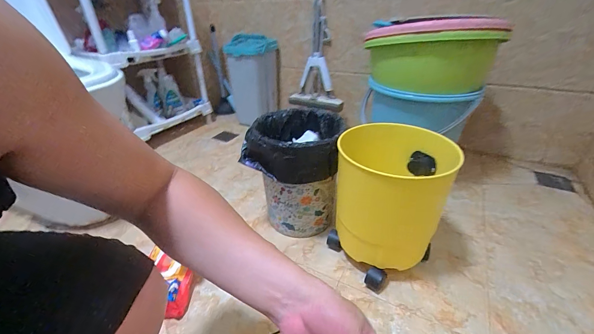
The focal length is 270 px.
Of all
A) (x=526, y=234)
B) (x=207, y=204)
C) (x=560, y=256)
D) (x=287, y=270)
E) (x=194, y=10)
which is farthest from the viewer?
(x=194, y=10)

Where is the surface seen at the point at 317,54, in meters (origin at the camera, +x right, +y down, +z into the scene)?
(0.087, -0.486, 1.182)

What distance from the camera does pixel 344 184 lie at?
56.8 cm

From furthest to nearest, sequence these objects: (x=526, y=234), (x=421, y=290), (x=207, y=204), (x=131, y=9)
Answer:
(x=131, y=9) → (x=526, y=234) → (x=421, y=290) → (x=207, y=204)

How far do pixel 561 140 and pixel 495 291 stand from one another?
71.9 centimetres

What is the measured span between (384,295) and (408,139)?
1.177 feet

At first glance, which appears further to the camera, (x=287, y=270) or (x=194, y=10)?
(x=194, y=10)

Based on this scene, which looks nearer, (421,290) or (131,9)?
(421,290)

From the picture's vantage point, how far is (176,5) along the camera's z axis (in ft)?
3.80

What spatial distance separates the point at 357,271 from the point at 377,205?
0.20 metres

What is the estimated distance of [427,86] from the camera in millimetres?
953

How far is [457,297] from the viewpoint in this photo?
586 millimetres

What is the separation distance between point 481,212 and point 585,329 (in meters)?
0.34

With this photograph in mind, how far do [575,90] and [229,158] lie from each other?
123.0 cm

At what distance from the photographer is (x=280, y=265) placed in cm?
30.7

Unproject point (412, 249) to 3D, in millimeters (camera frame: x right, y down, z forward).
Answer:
(228, 163, 541)

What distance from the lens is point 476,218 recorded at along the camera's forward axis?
792 millimetres

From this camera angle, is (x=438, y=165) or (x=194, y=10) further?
(x=194, y=10)

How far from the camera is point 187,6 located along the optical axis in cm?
116.8

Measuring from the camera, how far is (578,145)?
0.94 m

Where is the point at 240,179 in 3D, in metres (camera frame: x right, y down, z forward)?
(-0.224, 0.048, 1.078)

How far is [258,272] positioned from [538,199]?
3.205 feet

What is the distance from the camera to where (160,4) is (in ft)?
3.73
